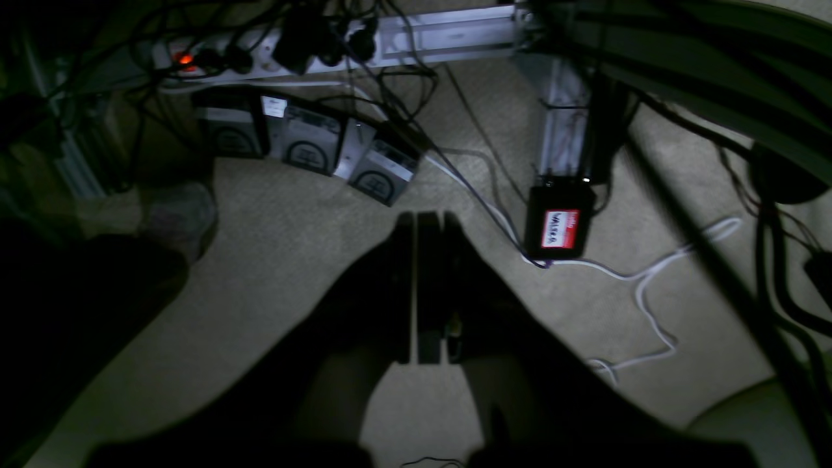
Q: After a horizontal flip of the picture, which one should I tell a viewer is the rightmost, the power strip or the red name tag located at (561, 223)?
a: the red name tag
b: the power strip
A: b
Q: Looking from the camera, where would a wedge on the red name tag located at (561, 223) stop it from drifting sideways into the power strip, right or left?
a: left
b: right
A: a
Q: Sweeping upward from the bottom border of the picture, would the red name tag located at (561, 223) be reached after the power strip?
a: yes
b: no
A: b
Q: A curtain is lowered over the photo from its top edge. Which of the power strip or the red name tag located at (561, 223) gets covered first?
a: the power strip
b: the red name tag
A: a
